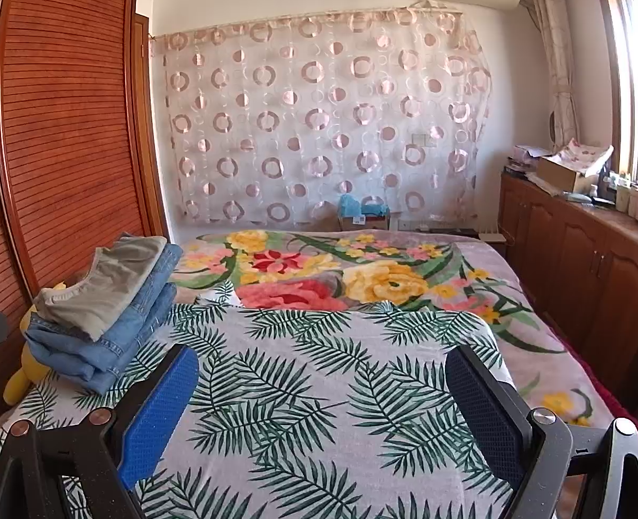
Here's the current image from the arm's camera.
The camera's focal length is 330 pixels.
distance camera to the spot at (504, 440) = 2.6 inches
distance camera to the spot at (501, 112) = 69.1 inches
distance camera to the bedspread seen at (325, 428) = 12.3 inches
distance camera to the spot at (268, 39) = 69.7 inches
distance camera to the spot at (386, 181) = 80.1 inches
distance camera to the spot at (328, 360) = 16.3 inches
